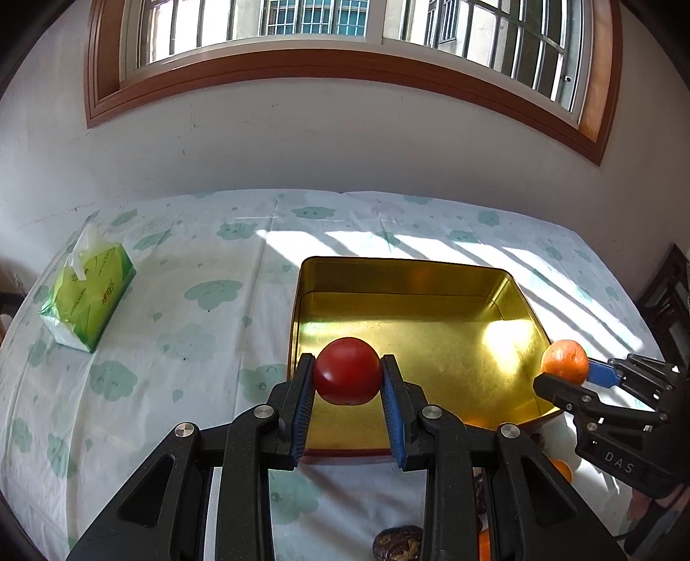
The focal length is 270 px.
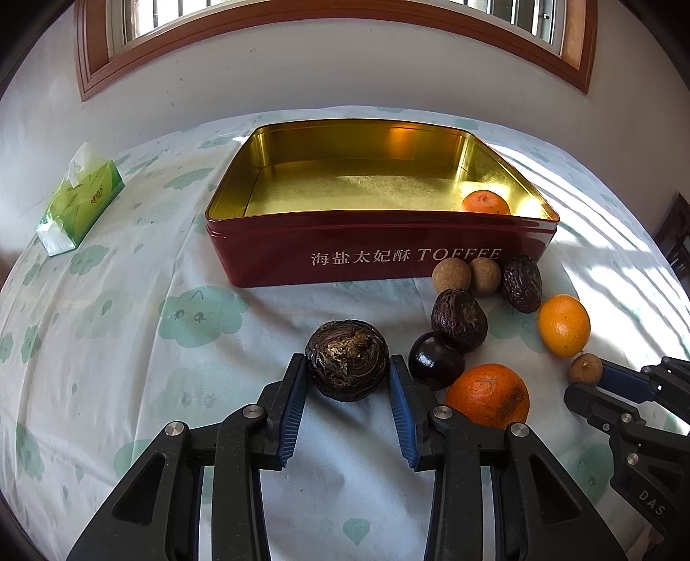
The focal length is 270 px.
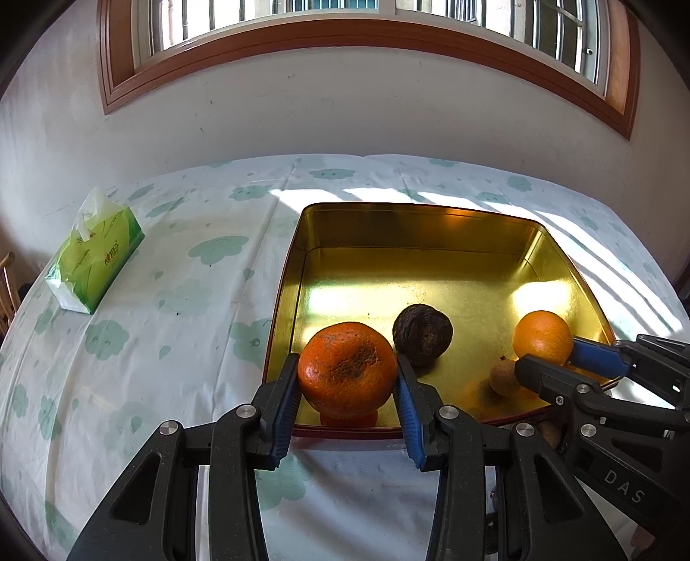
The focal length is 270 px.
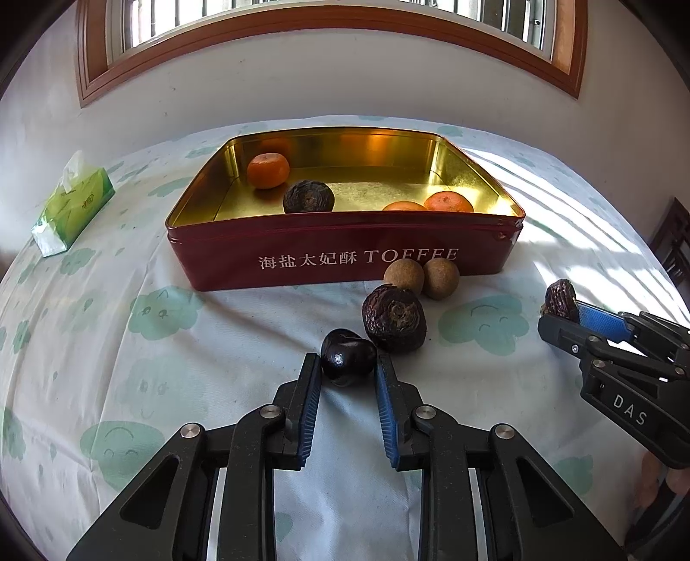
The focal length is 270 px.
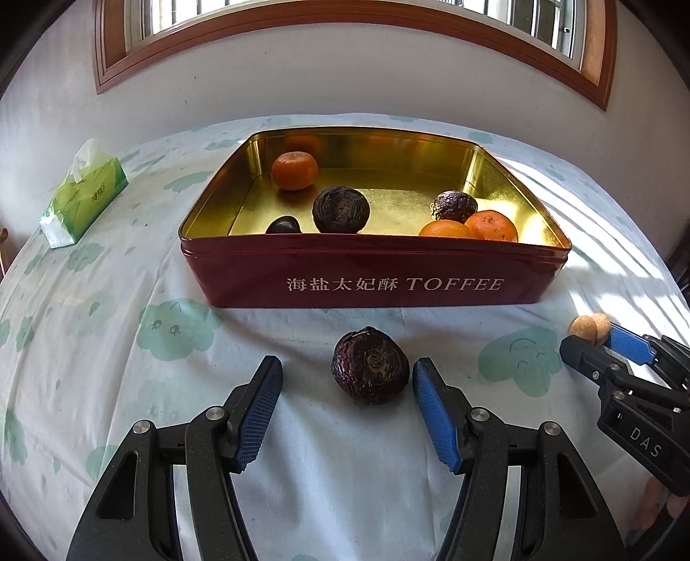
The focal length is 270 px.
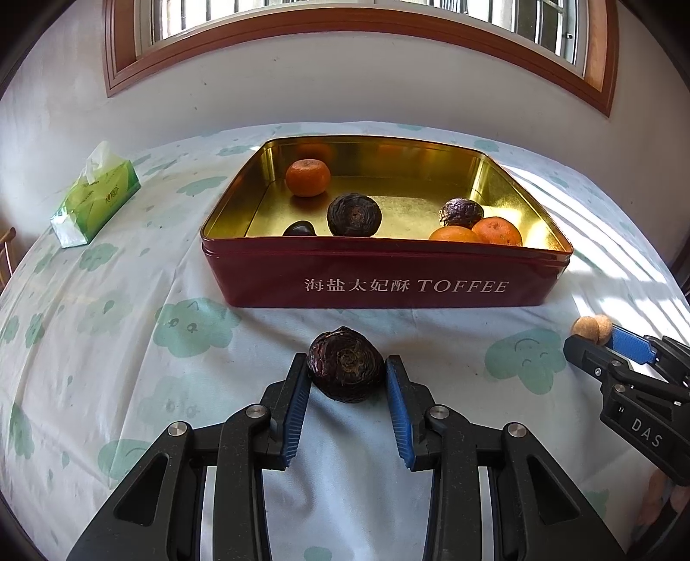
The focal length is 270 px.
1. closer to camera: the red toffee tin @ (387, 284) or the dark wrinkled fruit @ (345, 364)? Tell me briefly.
The closer one is the dark wrinkled fruit.
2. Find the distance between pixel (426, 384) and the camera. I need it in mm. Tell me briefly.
About 125 mm.
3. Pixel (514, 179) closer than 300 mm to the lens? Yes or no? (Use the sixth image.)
yes
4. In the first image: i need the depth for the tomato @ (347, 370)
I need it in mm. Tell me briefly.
I'd say 102 mm.
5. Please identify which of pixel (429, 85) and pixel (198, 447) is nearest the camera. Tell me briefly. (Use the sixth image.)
Should be pixel (198, 447).
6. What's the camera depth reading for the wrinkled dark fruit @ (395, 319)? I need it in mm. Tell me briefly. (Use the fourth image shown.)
Depth: 124 mm.
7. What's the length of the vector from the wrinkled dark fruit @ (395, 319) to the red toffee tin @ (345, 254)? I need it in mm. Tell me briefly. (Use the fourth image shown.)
Close to 49 mm.
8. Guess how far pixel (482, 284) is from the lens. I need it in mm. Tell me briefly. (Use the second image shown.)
It's 144 mm away.
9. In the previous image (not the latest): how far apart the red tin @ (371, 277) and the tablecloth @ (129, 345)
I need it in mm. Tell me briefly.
Just about 155 mm.
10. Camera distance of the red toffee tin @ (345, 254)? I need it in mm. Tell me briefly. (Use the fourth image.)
About 150 mm.
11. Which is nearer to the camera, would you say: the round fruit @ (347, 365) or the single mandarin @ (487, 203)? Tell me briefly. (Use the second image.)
Pretty sure it's the round fruit.
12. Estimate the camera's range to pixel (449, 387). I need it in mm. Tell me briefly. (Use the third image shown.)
About 156 mm.
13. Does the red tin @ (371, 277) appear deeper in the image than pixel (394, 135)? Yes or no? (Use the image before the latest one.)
no
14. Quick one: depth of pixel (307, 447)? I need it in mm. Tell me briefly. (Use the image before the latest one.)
Depth: 100 mm.
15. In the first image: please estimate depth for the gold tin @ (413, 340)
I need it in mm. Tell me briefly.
Its depth is about 250 mm.
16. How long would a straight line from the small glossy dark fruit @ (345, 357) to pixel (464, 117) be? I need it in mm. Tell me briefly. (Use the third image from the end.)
Straight line: 730 mm.
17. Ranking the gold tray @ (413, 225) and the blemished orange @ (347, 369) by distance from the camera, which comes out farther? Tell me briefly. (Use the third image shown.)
It would be the gold tray.
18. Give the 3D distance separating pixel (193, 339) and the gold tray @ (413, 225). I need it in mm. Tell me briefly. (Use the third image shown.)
208 mm or so.
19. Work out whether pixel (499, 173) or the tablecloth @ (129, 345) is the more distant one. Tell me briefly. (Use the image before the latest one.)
Looks like pixel (499, 173).
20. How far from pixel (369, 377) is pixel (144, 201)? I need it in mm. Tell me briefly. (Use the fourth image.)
Estimated: 331 mm.
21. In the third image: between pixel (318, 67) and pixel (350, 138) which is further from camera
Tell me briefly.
Pixel (350, 138) is deeper.
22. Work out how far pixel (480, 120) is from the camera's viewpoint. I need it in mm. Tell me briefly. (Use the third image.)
Somewhere near 446 mm.
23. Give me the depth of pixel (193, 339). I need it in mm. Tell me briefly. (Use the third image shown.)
Looks like 177 mm.
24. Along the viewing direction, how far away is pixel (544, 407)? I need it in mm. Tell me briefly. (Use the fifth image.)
It's roughly 108 mm from the lens.
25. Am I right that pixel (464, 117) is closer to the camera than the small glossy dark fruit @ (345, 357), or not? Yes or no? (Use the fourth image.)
no
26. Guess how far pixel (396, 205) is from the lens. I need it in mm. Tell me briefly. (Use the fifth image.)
218 mm or so.
